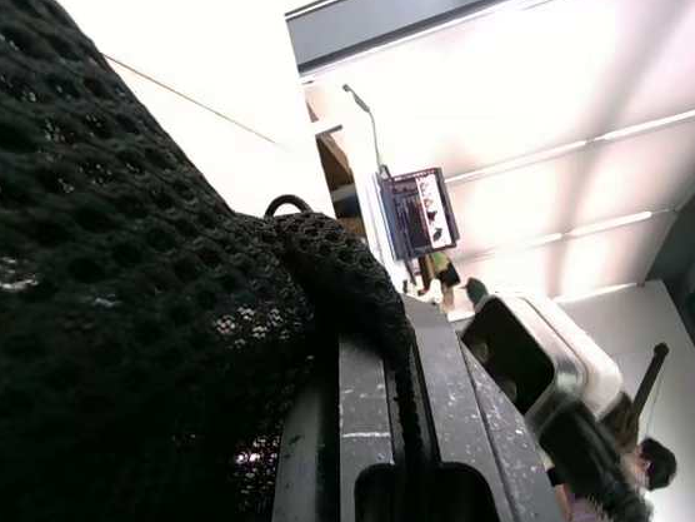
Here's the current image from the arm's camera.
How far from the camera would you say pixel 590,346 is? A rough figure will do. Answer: Measured from the camera, pixel 590,346 is 147 mm away.
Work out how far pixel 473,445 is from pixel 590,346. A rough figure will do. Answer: The direct distance between pixel 473,445 and pixel 590,346 works out to 102 mm.
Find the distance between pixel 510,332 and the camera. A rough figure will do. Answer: The camera's distance to pixel 510,332 comes out to 153 mm.
